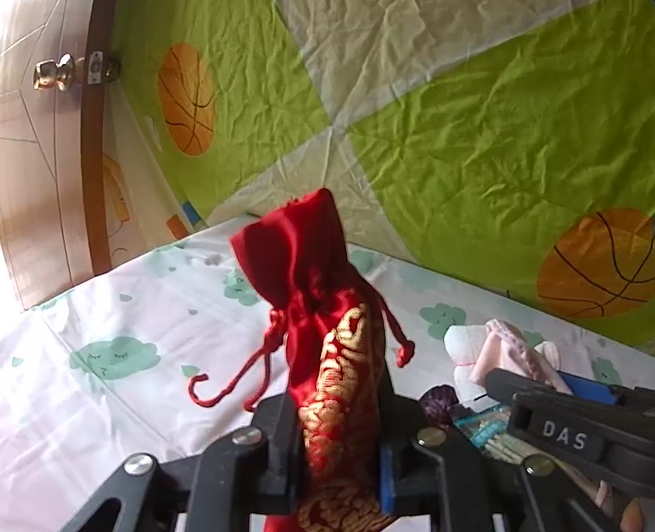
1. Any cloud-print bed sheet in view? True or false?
True.
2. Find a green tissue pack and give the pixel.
I'd need a view that shows the green tissue pack, and this one doesn't.
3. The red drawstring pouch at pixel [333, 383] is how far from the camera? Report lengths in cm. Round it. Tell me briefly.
It's about 8 cm away.
